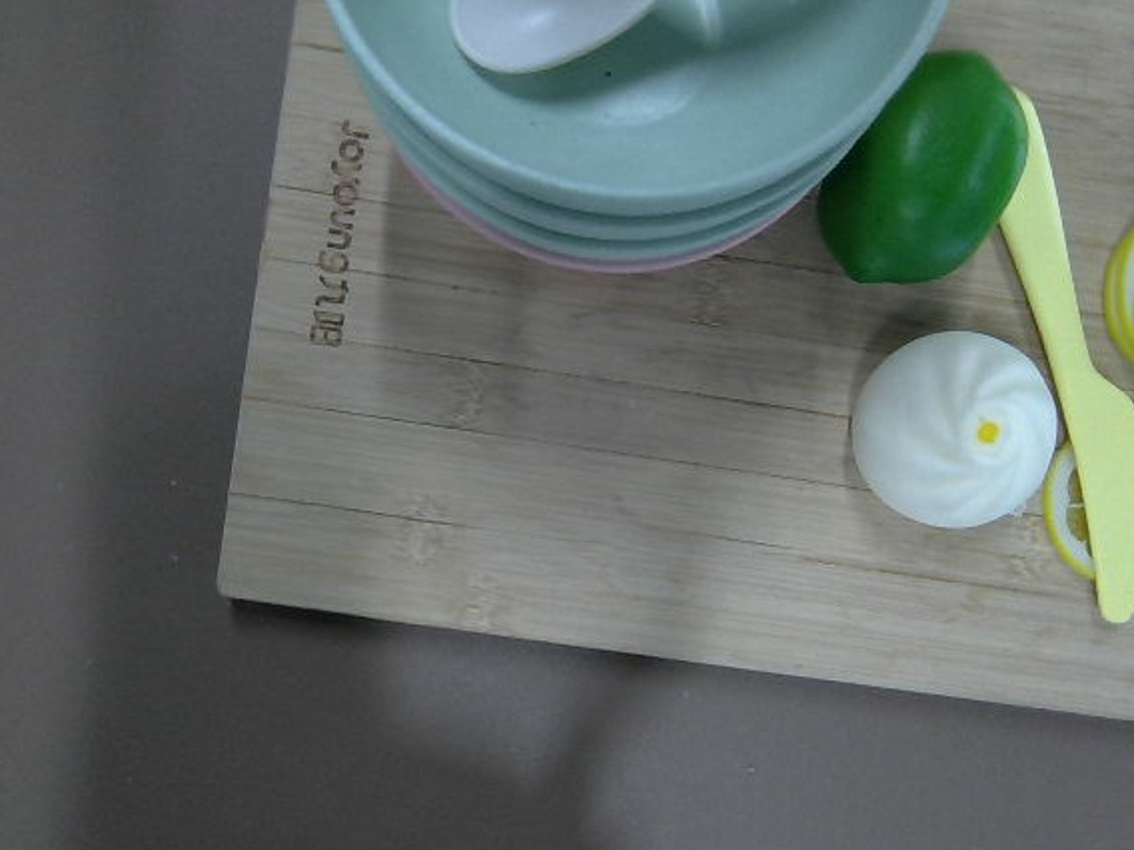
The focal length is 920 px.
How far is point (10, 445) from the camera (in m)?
0.306
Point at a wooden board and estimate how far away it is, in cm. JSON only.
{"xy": [542, 451], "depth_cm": 29.7}
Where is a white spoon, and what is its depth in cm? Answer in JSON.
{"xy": [514, 26], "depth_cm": 23.1}
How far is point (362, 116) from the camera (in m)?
0.290
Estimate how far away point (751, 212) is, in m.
0.210
